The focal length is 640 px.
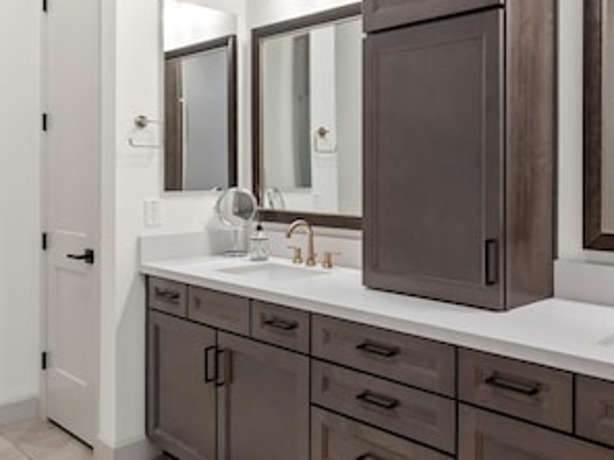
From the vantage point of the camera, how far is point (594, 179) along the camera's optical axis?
1902 mm

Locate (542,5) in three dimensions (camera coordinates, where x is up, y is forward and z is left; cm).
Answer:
(71, 192, -75)

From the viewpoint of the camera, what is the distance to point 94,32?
121 inches

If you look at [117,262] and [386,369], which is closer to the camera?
[386,369]

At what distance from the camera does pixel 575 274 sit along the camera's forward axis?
6.41 feet

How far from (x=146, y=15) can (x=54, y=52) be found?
2.30 ft

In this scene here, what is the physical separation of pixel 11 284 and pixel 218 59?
1.62m

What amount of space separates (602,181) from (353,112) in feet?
3.87

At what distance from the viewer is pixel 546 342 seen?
146 centimetres

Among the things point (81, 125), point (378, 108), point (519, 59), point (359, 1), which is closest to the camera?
point (519, 59)

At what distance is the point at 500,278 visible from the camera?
5.97ft

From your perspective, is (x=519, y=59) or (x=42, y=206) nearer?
(x=519, y=59)

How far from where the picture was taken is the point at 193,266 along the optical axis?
9.45 ft

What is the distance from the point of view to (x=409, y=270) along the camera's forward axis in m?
2.10

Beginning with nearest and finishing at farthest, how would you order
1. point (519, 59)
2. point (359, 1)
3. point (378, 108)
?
point (519, 59), point (378, 108), point (359, 1)

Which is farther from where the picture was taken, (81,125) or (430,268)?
(81,125)

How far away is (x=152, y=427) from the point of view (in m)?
2.98

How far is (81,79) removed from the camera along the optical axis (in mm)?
3191

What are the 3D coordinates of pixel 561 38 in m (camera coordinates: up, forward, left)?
(0.63, 1.97, -0.83)

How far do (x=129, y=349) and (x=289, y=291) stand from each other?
3.58 feet

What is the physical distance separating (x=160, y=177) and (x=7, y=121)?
1028 mm

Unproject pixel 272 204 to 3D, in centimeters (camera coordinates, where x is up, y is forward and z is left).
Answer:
(13, 319, 15)

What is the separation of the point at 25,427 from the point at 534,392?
2936mm
